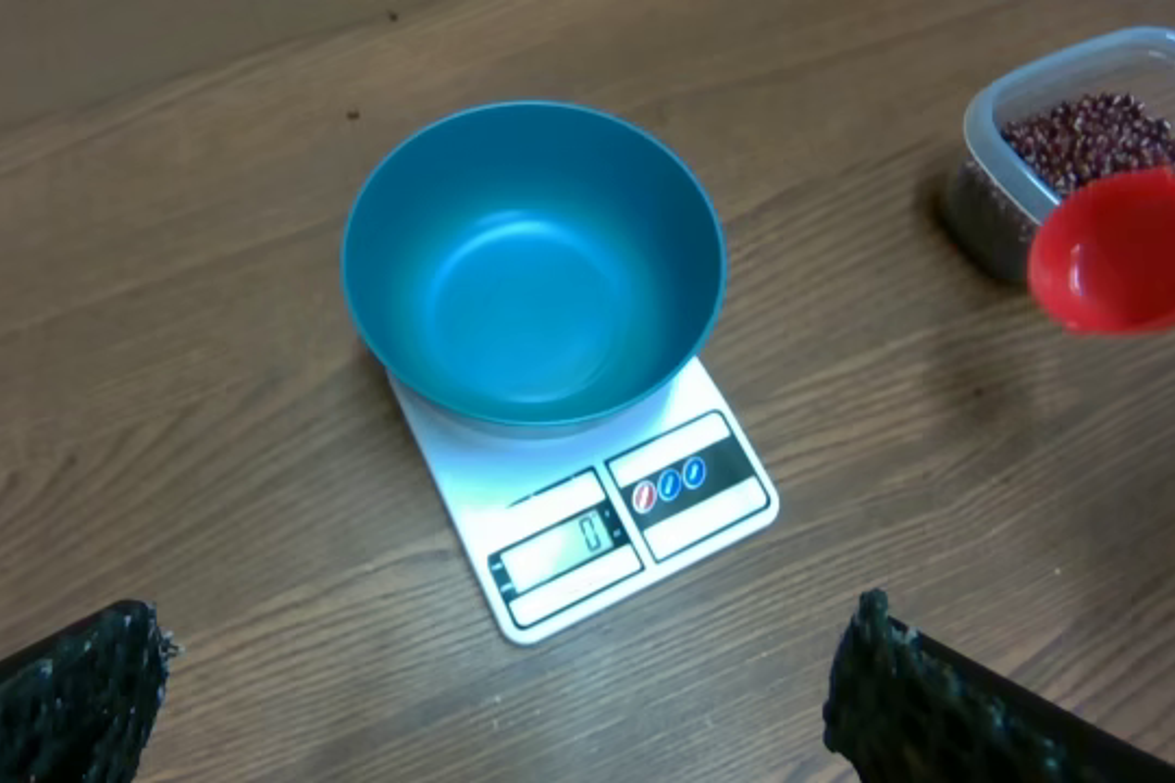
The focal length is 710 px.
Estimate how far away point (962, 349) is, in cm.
40.2
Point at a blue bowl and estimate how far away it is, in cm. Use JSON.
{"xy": [536, 253], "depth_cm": 38.0}
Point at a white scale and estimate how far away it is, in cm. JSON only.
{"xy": [588, 510], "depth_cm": 34.5}
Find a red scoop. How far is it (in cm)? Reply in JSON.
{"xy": [1117, 246], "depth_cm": 28.9}
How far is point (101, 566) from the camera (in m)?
0.354
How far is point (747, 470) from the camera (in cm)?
35.5
